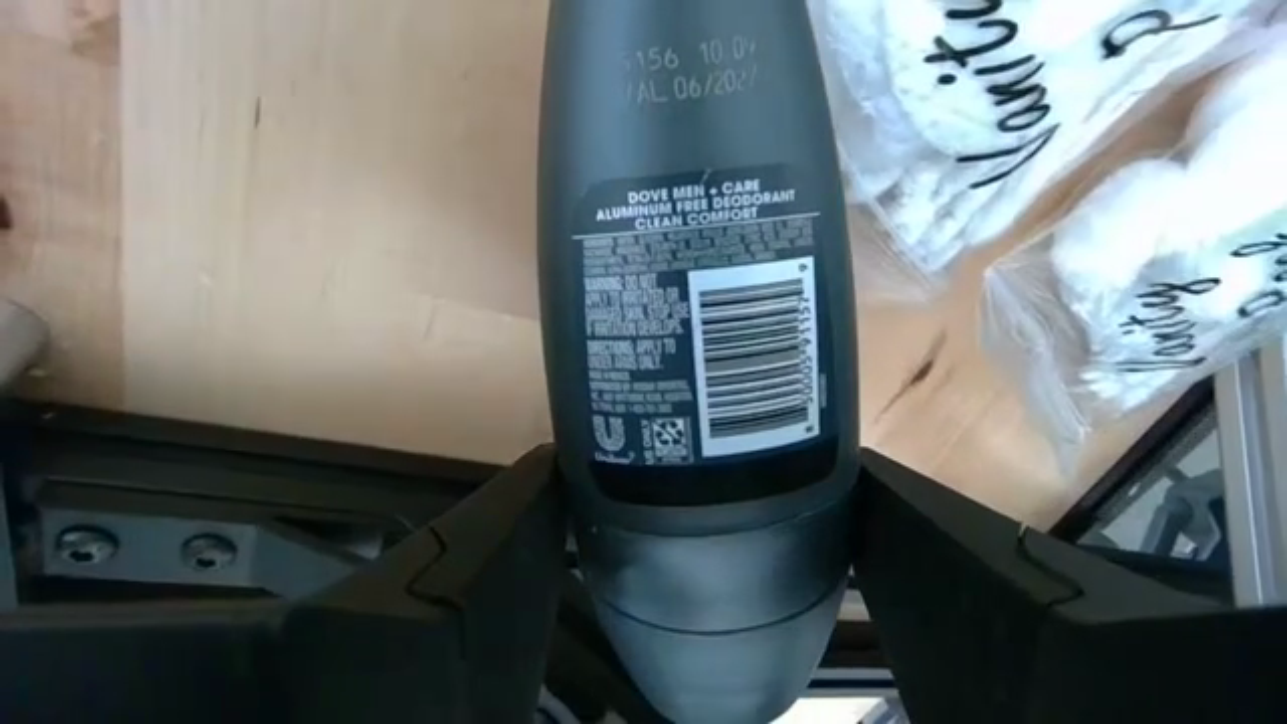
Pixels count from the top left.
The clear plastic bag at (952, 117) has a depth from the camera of 4.3 inches.
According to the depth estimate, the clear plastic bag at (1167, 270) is 5.6 inches from the camera.
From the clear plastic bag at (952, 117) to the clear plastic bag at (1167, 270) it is 2.9 inches.
